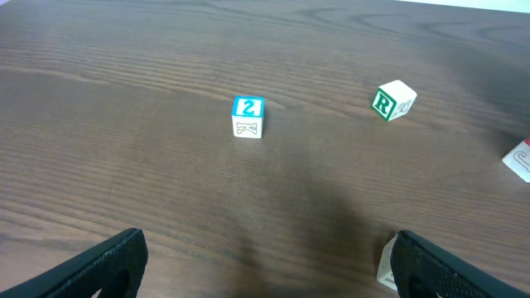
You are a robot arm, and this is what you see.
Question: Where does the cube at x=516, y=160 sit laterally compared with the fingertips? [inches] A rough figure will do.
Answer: 10 to the right

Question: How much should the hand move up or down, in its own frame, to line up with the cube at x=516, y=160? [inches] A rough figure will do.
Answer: 2 down

